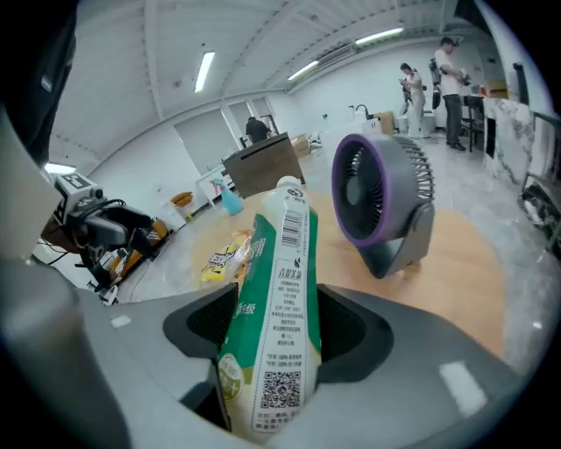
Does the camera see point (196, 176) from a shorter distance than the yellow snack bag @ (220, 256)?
nope
